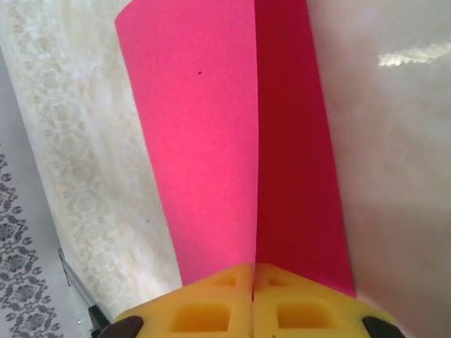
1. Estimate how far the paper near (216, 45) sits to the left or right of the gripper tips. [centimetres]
1.2 cm to the left.
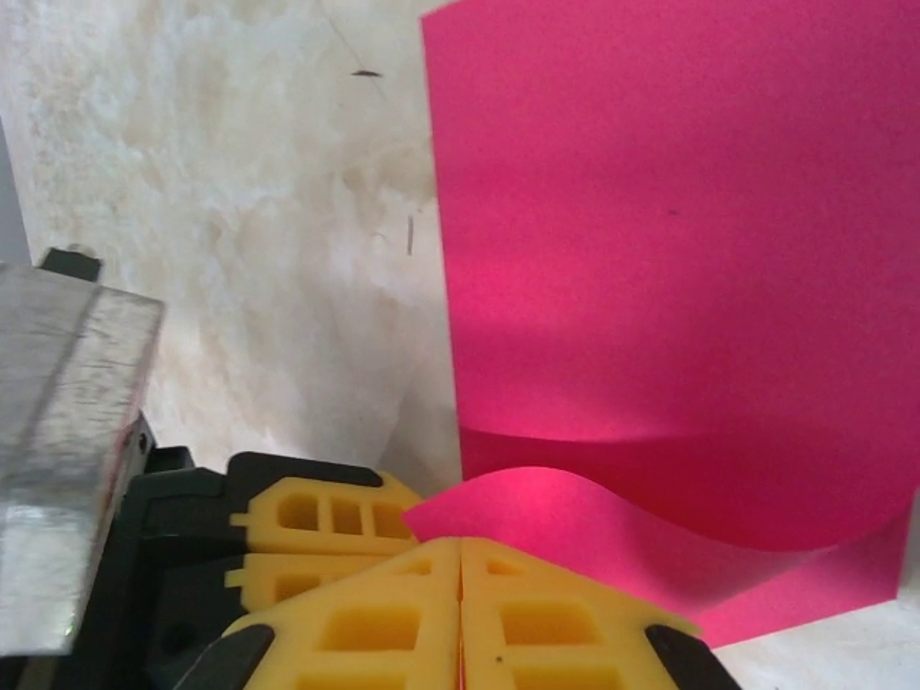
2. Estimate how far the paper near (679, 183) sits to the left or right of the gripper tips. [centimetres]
3.7 cm to the right.
